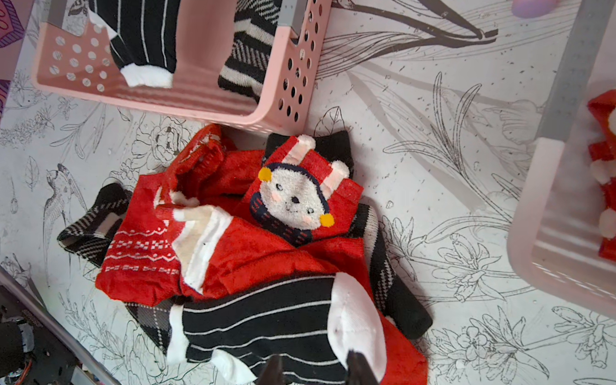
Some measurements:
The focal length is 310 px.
1. From where this photo was taken, how far away is the surface at (306, 124)? Use millimeters. A rough figure will do. Answer in a sentence.
The camera sees the surface at (306, 124) at a depth of 289 millimetres.
2. How far is the surface at (25, 255) from me, looking through this camera? Use millimeters. A rough figure will do. Answer in a sentence.
The depth at the surface at (25, 255) is 449 millimetres.
3. Taking 100 millimetres as the threshold, is the surface at (447, 46) beyond it from the camera? True or false?
true
4. What's the camera's distance to the surface at (129, 250)? Use millimeters. A rough figure will do. Answer in a sentence.
The distance from the camera to the surface at (129, 250) is 300 millimetres.
5. What's the 3D distance the surface at (306, 124) to the surface at (537, 358)? Use millimeters. A rough figure will do. Answer in a sentence.
The distance from the surface at (306, 124) to the surface at (537, 358) is 242 millimetres.
